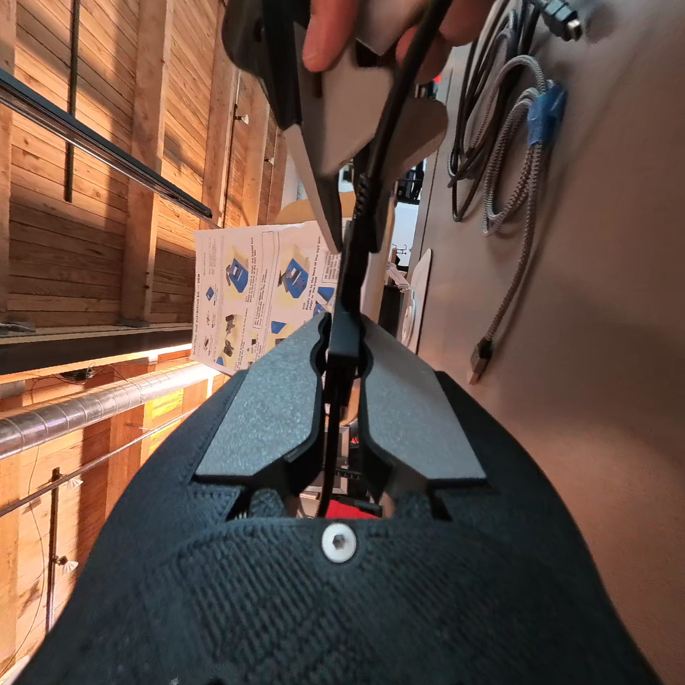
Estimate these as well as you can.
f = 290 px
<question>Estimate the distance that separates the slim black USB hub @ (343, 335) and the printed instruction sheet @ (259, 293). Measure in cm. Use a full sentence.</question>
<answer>In the real scene, the slim black USB hub @ (343, 335) and the printed instruction sheet @ (259, 293) are separated by 44.7cm, point to point.</answer>
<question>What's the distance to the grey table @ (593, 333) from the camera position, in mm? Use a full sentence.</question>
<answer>From the viewpoint of this photo, the grey table @ (593, 333) is 101mm away.</answer>
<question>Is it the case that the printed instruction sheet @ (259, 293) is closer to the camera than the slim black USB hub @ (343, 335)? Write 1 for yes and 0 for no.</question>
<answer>0</answer>
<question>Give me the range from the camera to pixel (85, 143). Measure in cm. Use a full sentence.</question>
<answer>Measured from the camera, pixel (85, 143) is 206.9cm away.</answer>
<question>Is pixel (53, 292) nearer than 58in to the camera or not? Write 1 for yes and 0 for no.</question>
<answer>0</answer>
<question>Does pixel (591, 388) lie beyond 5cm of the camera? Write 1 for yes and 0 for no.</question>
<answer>1</answer>
